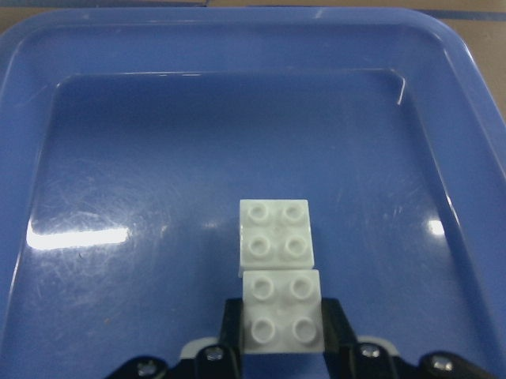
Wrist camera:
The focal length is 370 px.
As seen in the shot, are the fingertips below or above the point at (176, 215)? below
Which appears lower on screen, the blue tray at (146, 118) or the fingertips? the fingertips
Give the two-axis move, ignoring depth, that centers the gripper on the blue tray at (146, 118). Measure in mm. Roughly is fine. 75 mm to the left, then 95 mm up
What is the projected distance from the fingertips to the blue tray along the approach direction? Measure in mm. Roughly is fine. about 62 mm
